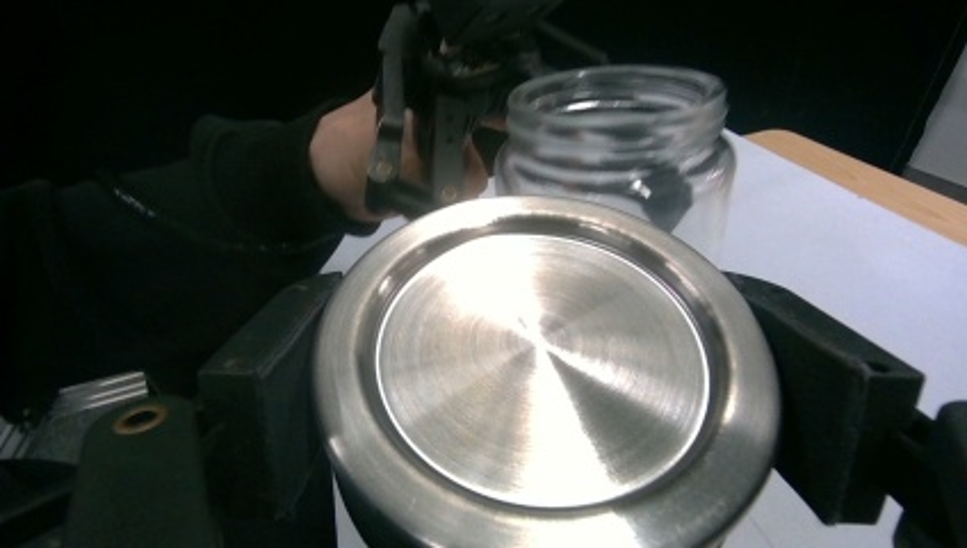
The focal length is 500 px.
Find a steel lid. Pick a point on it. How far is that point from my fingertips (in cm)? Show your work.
Where the fingertips would meet: at (522, 302), depth ≈ 11.2 cm
Steel lid: at (537, 371), depth ≈ 7.4 cm
Forward = object depth − fingertip depth = 7.4 − 11.2 = -3.8 cm
Right of the fingertips ≈ -0.1 cm
Down from the fingertips ≈ 0.8 cm
Straight-line distance = √(forward² + right² + down²) = √((-3.8)² + (-0.1)² + 0.8²) = 3.9 cm
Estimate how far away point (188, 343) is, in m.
0.31
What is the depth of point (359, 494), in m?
0.06
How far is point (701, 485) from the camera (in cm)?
6.1
